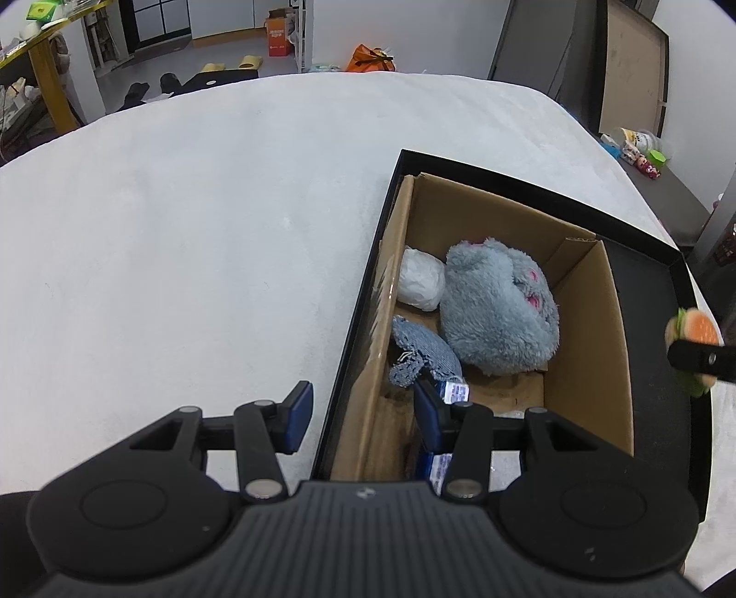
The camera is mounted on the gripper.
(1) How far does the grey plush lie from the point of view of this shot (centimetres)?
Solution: 18.7 centimeters.
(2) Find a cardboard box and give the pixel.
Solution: (584, 331)
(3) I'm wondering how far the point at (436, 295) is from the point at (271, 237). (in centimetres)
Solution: 15.8 centimeters.
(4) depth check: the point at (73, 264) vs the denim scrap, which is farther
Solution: The point at (73, 264).
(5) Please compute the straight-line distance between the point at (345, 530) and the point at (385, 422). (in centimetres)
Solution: 16.4 centimeters.
